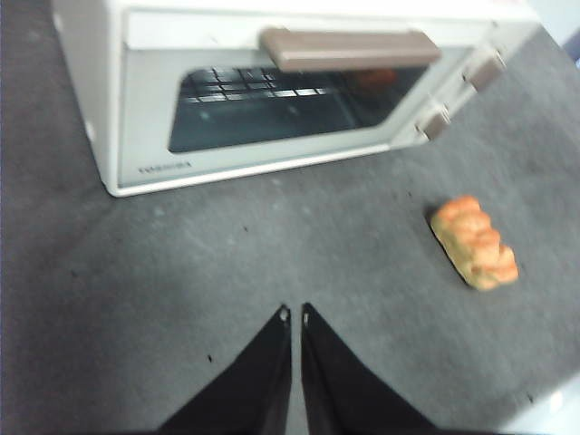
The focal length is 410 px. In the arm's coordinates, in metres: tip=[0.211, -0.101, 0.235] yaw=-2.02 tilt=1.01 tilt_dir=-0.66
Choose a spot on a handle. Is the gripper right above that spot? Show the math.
Handle: pixel (349, 50)
Going straight down, the gripper lands at: (203, 420)
Gap right in the picture ≈ 0.038 m
Gap up in the picture ≈ 0.173 m
Picture right, in the arm's axes = (cos(yaw), sin(yaw)) = (cos(-2.02), sin(-2.02)) = (-0.434, -0.901)
Picture up, in the arm's axes = (-sin(yaw), cos(yaw)) = (0.901, -0.434)
Move = gap right × picture right + gap up × picture up = 0.038 × (-0.434, -0.901) + 0.173 × (0.901, -0.434) = (0.139, -0.109) m
Goal = tip + move = (0.211, -0.101) + (0.139, -0.109) = (0.350, -0.210) m
Length of the move = √(0.139² + (-0.109)²) = 0.177 m
Lined up (within 0.02 m)? 0.177 ≥ 0.02, so no
